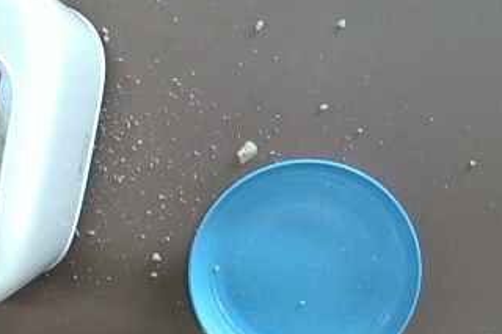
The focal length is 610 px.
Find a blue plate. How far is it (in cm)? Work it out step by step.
Position in the image: (305, 261)
Opposite edges: (189, 272), (421, 272)
Size in the image = 421 - 189 = 232 px
Physical size ≈ 19.6 cm
Depth = focal length × physical size / size in the image = 610 × 19.6 / 232 = 51.5 cm
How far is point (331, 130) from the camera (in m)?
0.516
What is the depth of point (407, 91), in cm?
50.7
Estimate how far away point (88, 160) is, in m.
0.512
